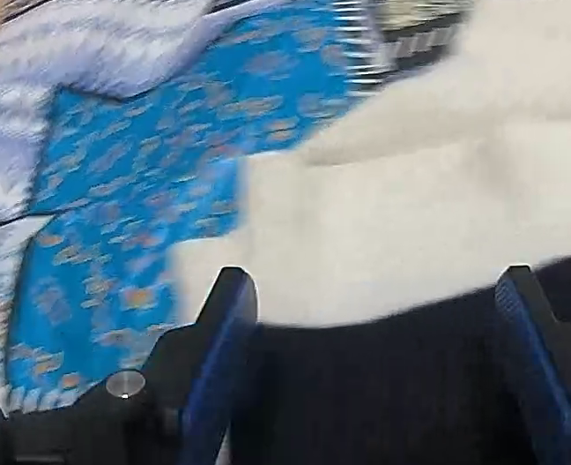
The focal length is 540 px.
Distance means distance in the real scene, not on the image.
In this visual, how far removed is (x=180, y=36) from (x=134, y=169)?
0.142m

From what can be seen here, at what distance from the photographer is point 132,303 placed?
0.253 m

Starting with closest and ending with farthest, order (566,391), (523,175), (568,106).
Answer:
(566,391) < (523,175) < (568,106)

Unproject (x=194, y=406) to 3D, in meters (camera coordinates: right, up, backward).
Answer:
(-0.015, -0.028, -0.082)

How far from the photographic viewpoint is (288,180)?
0.210 m

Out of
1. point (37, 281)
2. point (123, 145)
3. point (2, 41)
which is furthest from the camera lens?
point (2, 41)

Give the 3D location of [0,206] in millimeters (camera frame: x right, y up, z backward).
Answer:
(-207, 11, -353)

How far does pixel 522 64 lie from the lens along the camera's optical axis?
231 millimetres

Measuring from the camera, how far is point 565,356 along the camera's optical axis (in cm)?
8.2

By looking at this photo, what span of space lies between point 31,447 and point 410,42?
0.271 meters

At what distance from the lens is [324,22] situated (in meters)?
0.311

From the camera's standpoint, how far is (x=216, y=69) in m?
0.350

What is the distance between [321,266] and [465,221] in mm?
55

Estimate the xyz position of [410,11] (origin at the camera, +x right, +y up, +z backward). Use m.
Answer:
(0.071, 0.129, -0.291)

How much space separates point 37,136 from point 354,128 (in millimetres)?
261

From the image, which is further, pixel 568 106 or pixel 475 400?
pixel 568 106

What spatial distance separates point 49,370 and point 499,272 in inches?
8.73

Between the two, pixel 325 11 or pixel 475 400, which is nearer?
pixel 475 400

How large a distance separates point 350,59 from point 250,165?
115mm

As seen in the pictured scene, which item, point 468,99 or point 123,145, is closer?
point 468,99

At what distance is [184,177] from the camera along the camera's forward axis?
280mm

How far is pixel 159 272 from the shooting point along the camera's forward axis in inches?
10.14

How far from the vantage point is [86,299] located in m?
0.272
